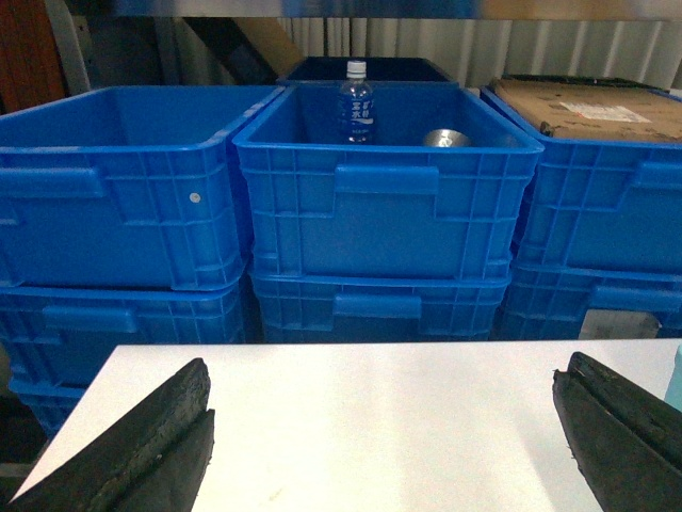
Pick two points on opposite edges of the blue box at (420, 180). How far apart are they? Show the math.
Physical size ≈ 28.8 cm
Endpoints: (245, 176), (526, 183)
Size in pixels = √((526 - 245)² + (183 - 176)²) = 281 px
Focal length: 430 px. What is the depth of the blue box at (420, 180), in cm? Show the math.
Distance = focal length · physical size / size in pixels = 430 · 28.8 / 281 = 44.1 cm
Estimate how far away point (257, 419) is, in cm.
39.4
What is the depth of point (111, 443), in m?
0.072
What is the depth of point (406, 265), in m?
0.493
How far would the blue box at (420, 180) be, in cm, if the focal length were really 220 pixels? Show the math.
Distance = focal length · physical size / size in pixels = 220 · 28.8 / 281 = 22.5 cm
